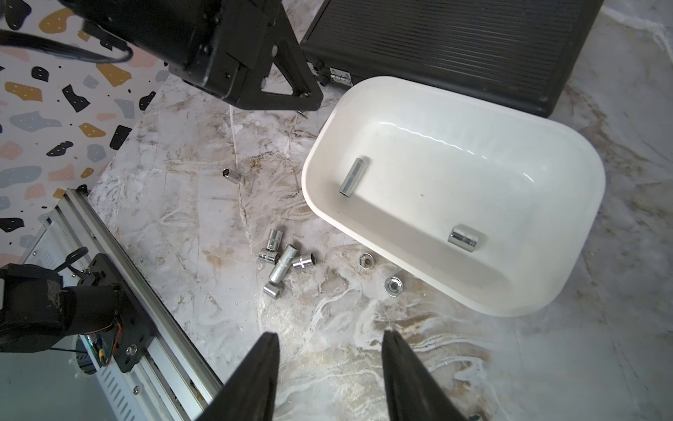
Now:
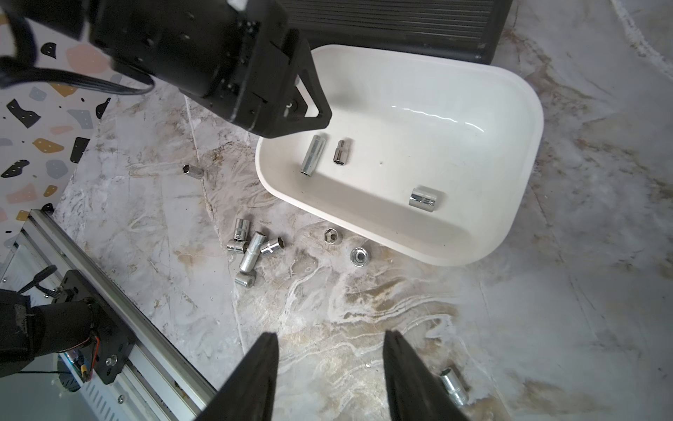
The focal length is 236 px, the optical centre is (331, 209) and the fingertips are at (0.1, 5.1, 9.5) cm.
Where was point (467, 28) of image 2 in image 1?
[528, 79]
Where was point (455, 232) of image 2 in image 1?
[495, 276]
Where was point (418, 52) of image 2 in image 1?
[476, 95]
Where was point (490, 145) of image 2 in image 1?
[539, 195]
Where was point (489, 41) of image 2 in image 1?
[551, 95]
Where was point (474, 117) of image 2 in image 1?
[524, 165]
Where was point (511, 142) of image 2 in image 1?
[564, 196]
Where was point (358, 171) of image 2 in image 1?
[397, 200]
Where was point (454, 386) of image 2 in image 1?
out of view
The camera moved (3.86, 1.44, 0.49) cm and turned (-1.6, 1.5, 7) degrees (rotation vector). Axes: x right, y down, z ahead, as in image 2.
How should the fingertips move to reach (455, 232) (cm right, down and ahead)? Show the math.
In image 1: (495, 276)
Lens distortion: small
Without the rotation = (495, 276) rotated by (1.6, -1.5, -7) degrees = (491, 248)
Disparity in x = 491 - 455 = 36 px
Pixels from centre = 491 - 331 = 160 px
Depth = (focal length * move right - pixels from centre * move ahead) / disparity = (236 * 3.86 - 160 * 0.49) / 36 = (910.96 - 78.4) / 36 = 832.56 / 36 = 23.1 cm
Right of the camera ~ 12.2 cm
Down from the camera ~ 2.1 cm
Offset = (right, down, depth) - fingertips = (12.2, 2.1, 23.1) - (0.1, 5.1, 9.5) = (12.1, -3.0, 13.6) cm
Between the fingers? no
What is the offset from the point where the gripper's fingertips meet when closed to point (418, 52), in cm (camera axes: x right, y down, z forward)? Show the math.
In image 1: (476, 95)
Lens distortion: small
Without the rotation = (476, 95) rotated by (1.6, -1.5, -7) degrees = (454, 72)
Disparity in x = 454 - 418 = 36 px
Pixels from centre = 454 - 331 = 123 px
Depth = (focal length * move right - pixels from centre * move ahead) / disparity = (236 * 3.86 - 123 * 0.49) / 36 = (910.96 - 60.27) / 36 = 850.69 / 36 = 23.6 cm
Right of the camera ~ 8.7 cm
Down from the camera ~ -14.6 cm
Offset = (right, down, depth) - fingertips = (8.7, -14.6, 23.6) - (0.1, 5.1, 9.5) = (8.6, -19.7, 14.1) cm
Between the fingers? no
